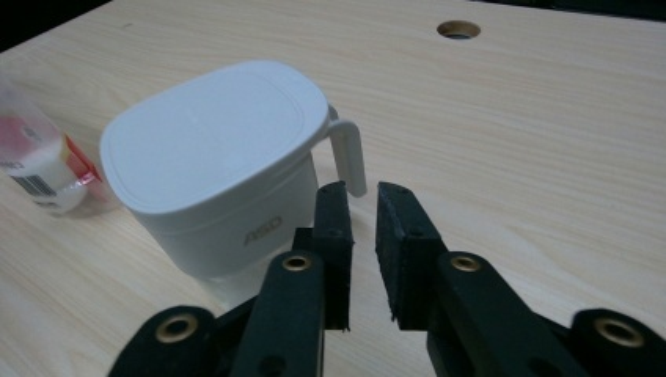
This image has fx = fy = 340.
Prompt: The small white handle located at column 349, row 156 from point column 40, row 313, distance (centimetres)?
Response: about 21.7 cm

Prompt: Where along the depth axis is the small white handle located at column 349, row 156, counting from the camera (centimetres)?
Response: about 19.2 cm

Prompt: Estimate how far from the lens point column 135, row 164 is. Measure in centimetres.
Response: about 12.7 cm

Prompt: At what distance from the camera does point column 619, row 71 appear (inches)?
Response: about 12.6 in

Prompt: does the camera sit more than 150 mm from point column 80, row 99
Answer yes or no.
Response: yes

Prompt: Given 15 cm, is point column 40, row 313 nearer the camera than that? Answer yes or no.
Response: no

